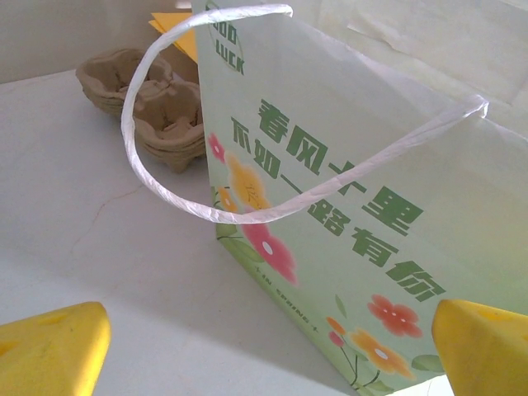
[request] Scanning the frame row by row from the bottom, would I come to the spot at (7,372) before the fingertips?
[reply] Yes.
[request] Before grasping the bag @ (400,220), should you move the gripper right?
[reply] Yes.
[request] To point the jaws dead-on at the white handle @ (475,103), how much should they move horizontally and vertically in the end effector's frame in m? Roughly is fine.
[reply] Right 0.05 m, then up 0.06 m.
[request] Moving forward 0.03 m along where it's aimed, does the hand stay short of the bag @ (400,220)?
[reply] Yes.
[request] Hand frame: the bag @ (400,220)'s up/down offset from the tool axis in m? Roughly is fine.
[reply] Up 0.01 m.
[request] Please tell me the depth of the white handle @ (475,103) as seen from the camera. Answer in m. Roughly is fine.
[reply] 0.08 m.
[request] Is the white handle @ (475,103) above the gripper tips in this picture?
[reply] Yes.
